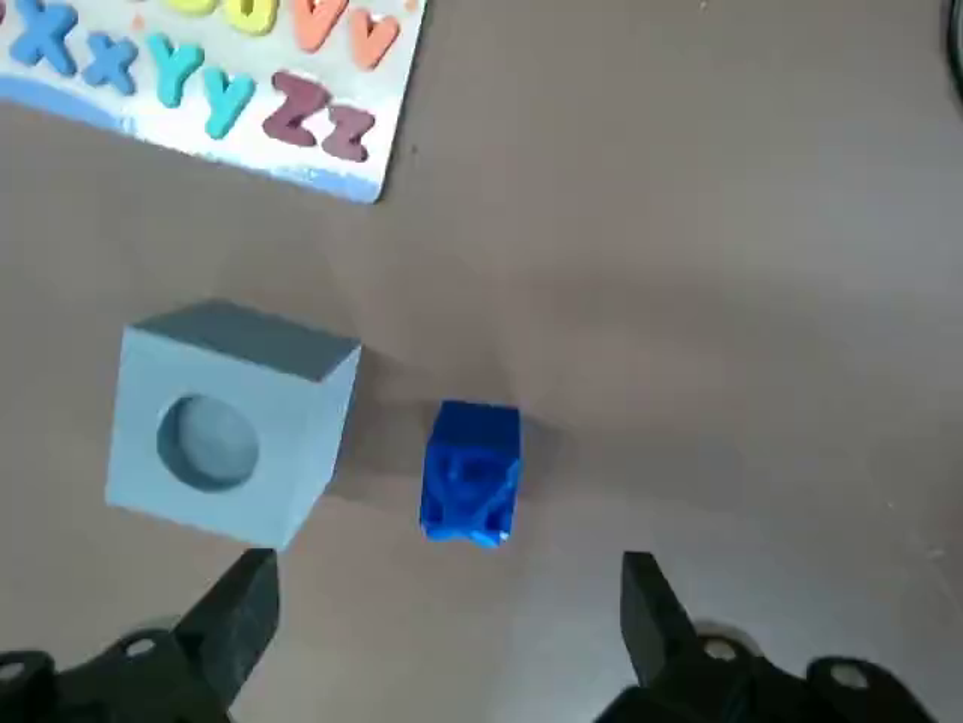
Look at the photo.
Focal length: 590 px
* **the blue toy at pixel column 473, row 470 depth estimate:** 27 cm.
